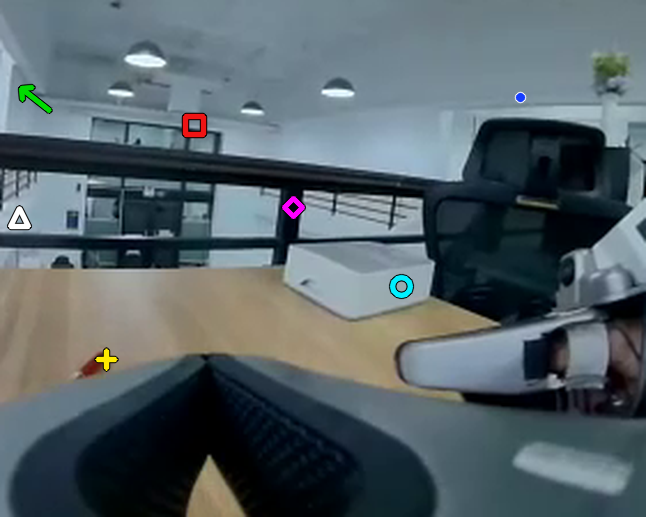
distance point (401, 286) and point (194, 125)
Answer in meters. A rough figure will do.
7.23
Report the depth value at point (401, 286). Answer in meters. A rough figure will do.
0.71
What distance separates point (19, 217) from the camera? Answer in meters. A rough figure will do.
3.00
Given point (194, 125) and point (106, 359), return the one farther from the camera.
point (194, 125)
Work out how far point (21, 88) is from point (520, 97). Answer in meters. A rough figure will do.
7.43
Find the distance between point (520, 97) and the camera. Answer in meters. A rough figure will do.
4.58
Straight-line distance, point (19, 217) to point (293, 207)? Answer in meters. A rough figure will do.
3.93
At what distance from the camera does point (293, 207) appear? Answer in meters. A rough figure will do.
1.03
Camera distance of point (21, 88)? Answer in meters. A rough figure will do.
3.47
